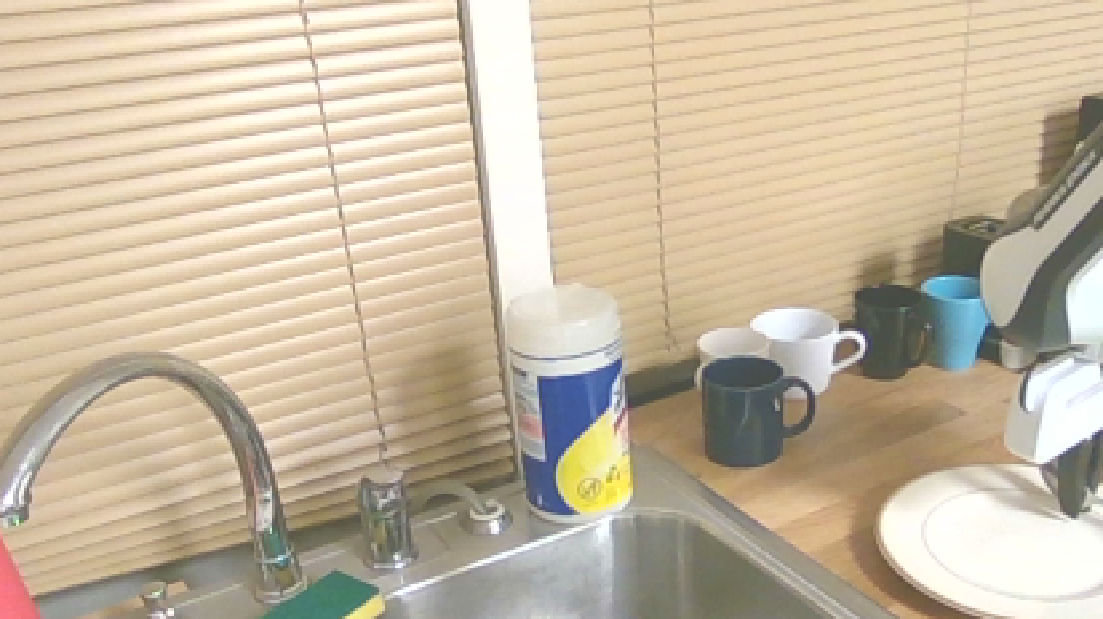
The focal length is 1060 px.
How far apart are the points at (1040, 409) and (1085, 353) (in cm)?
6.1
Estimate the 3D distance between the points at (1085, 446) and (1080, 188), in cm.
32.8
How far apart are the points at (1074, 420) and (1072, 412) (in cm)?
1.1
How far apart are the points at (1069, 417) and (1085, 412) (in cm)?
2.2
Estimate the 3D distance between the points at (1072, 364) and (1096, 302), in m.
0.150
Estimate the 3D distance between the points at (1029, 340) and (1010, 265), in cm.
5.5
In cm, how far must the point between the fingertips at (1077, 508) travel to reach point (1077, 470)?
5.3
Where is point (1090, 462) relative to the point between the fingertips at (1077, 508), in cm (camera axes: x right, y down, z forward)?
-0.7, -4.5, -4.0
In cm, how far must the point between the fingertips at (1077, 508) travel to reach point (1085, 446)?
8.3
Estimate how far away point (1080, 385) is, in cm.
84.8
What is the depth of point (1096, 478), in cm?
93.3
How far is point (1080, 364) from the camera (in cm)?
85.2
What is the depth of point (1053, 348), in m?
0.747
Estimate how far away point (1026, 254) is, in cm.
71.7
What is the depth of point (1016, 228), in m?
0.734
